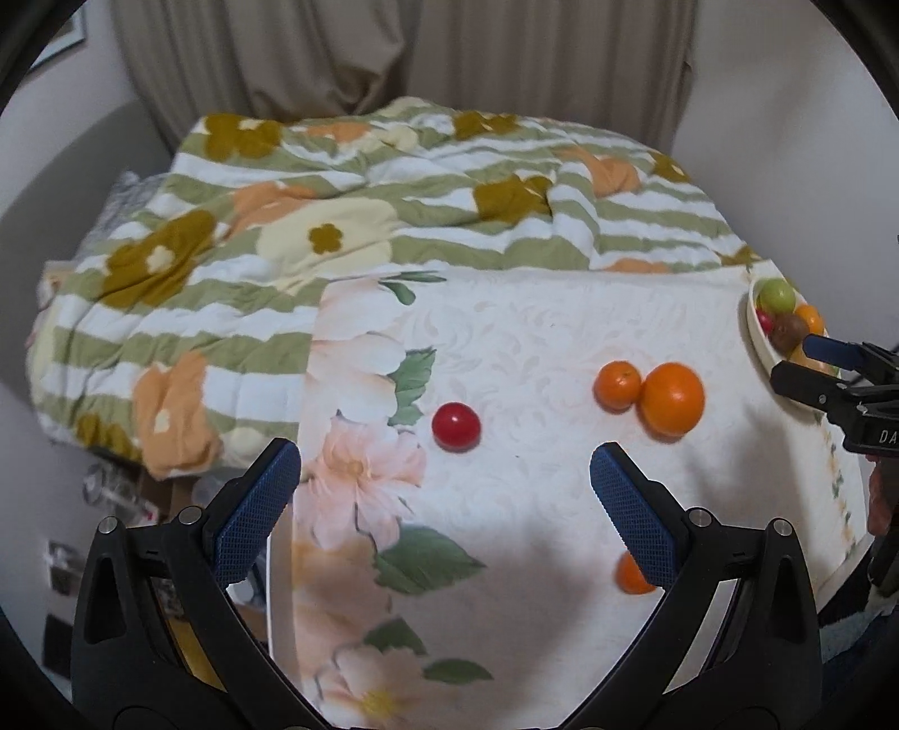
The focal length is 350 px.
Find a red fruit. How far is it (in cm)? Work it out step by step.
Location: (454, 424)
Opposite edges: (456, 402), (456, 451)
Size in the image = 451 - 402 = 49 px
Real size ≈ 3.3 cm
Distance = focal length · real size / size in the image = 350 · 3.3 / 49 = 23.6 cm
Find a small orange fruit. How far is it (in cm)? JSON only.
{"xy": [629, 576], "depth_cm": 15.9}
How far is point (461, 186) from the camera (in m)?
0.677
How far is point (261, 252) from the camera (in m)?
0.568
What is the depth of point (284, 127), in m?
0.713
